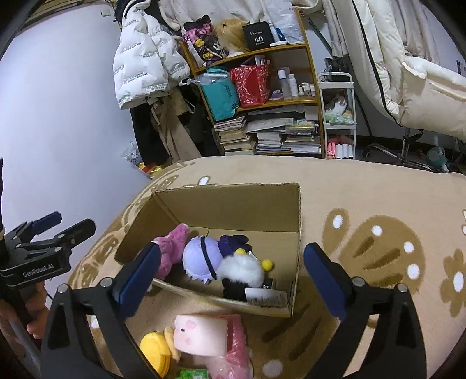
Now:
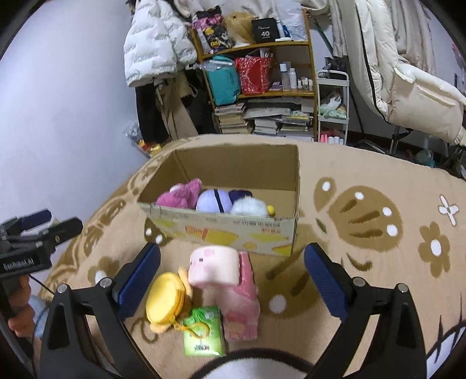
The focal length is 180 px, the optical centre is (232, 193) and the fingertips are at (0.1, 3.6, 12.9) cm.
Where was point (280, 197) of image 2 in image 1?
[280, 245]
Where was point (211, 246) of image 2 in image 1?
[194, 317]
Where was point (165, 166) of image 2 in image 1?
[145, 211]
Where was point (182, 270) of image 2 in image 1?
[168, 332]
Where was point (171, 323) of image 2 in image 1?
out of view
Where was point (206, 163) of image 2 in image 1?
[192, 205]
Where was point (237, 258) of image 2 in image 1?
[224, 328]
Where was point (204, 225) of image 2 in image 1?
[188, 293]
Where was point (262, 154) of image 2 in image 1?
[255, 194]
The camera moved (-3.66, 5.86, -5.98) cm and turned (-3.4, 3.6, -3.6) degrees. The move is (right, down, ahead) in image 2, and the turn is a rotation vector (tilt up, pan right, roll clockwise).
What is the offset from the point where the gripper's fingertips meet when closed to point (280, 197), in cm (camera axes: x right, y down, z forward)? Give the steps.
Match in image 1: (280, 245)
Lens distortion: small
Corrected for the turn = (280, 245) rotated by (3.4, -3.6, 3.6) degrees = (265, 235)
Shift in y = 235 − 197 = 38 px
Pixels from centre = 235 − 193 = 42 px
Depth = (focal length × move down − pixels from centre × move ahead) / shift = (180 × 5.86 − 42 × (-5.98)) / 38 = (1054.8 − (-251.16)) / 38 = 1305.96 / 38 = 34.4 cm
Right of the camera ≈ 9.6 cm
Down from the camera ≈ 0.7 cm
From the fingertips = (right, down, depth) − fingertips = (9.6, 0.7, 34.4) − (0.1, 3.6, 12.9) = (9.5, -2.9, 21.5) cm
Is that point where the fingertips would close? no
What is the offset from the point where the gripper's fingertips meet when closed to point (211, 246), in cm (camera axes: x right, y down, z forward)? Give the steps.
Match in image 1: (194, 317)
Lens distortion: too large to triangulate
Depth ≈ 23.3 cm
Right of the camera ≈ -2.7 cm
Down from the camera ≈ 7.1 cm
From the fingertips = (right, down, depth) − fingertips = (-2.7, 7.1, 23.3) − (0.1, 3.6, 12.9) = (-2.8, 3.5, 10.4) cm
Is that point where the fingertips would close? no
